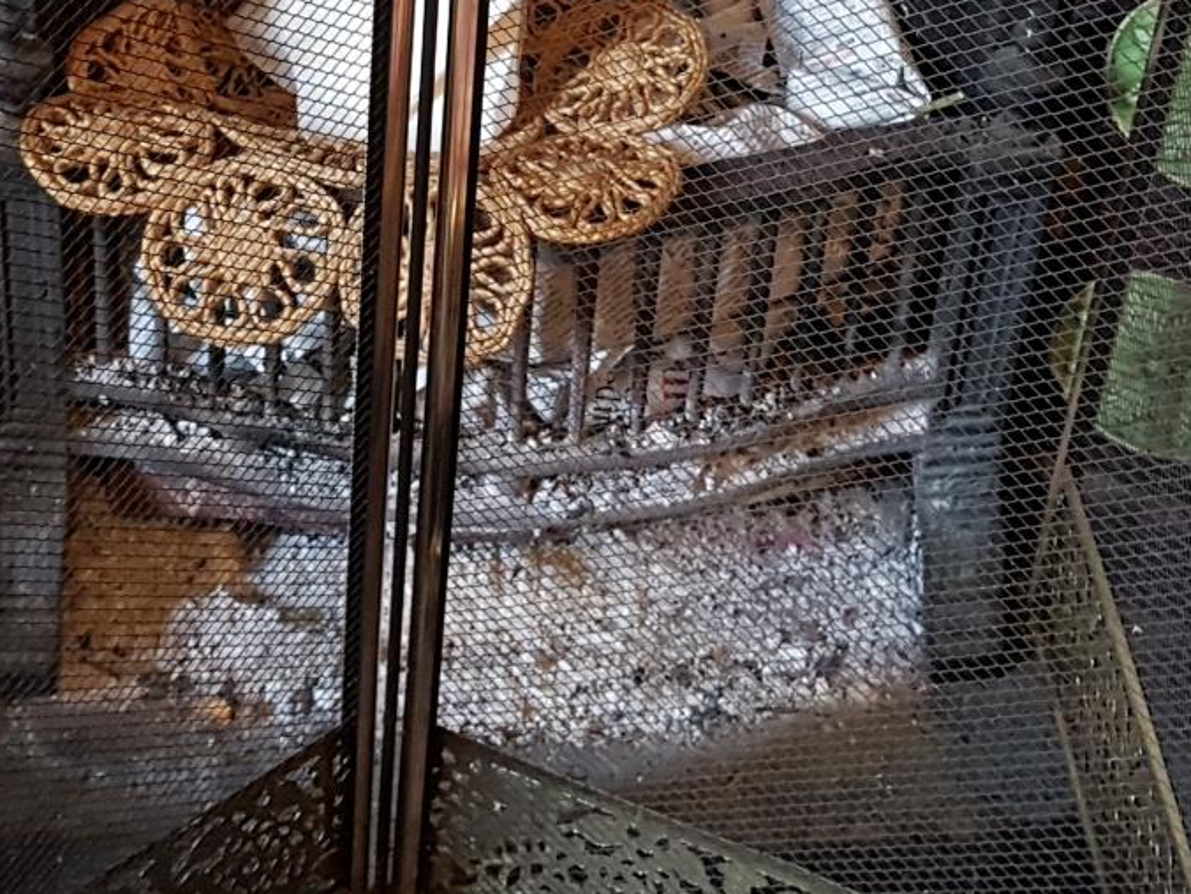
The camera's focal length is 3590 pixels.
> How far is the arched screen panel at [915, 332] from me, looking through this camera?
1.64 m.
